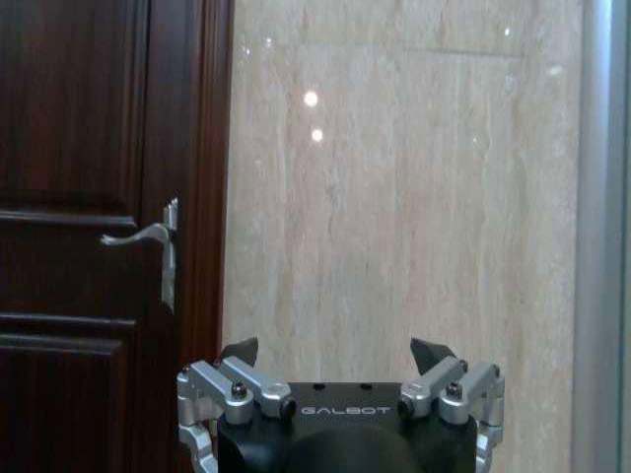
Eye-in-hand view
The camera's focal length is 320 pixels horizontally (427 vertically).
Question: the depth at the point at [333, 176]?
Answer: 46.2cm.

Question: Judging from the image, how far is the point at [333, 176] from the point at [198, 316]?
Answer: 23.9cm.

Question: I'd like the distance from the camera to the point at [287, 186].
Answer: 46.3cm.

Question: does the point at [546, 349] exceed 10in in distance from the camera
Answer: Yes.

